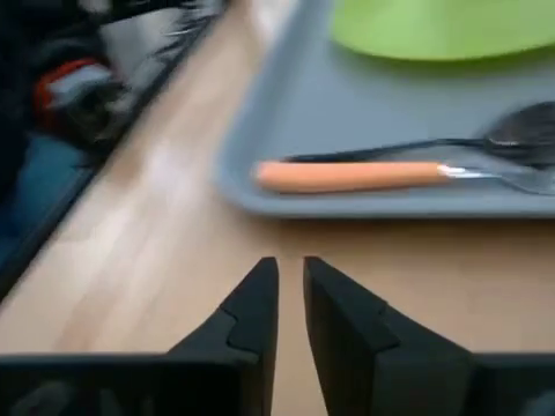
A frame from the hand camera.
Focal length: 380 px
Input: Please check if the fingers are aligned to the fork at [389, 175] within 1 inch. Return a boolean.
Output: false
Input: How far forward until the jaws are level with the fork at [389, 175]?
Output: 10 centimeters
